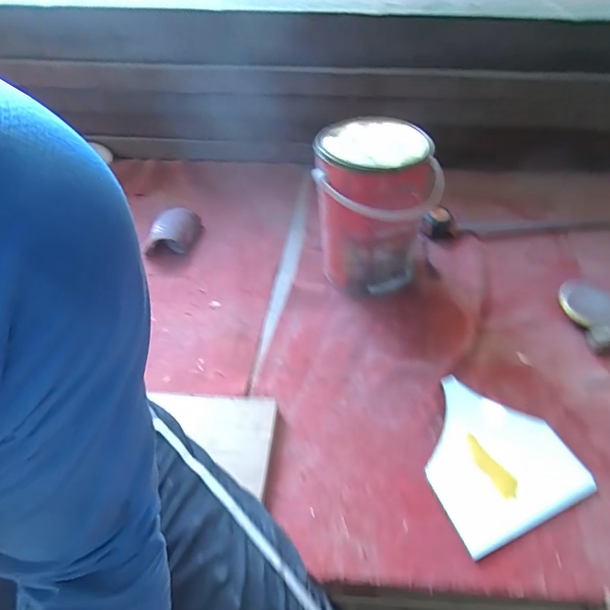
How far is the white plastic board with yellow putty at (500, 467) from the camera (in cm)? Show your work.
Edges: (446, 376), (534, 528)
True size ≈ 22.9 cm
Apparent size = √((534 − 446)² + (528 − 376)²) = 176 px
Focal length ≈ 400 px
Depth = focal length × true size / apparent size = 400 × 22.9 / 176 = 52.0 cm
